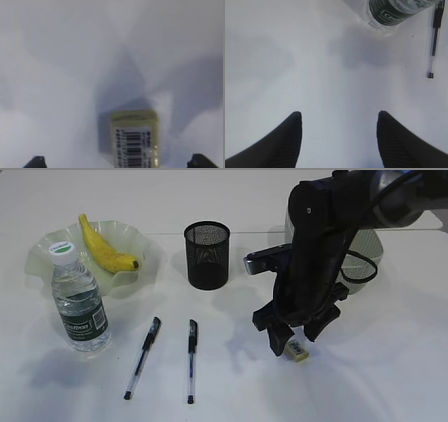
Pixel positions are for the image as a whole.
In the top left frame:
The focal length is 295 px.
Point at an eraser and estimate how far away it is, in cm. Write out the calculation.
Position in the image: (134, 144)
Edge pixels: (112, 145), (159, 144)
Apparent size = sqrt((159 - 112)**2 + (145 - 144)**2) = 47 px
Physical size ~ 2.2 cm
Distance = focal length * physical size / apparent size = 295 * 2.2 / 47 = 13.8 cm
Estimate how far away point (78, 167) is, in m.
0.155
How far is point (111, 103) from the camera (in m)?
0.143
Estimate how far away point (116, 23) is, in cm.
13.0
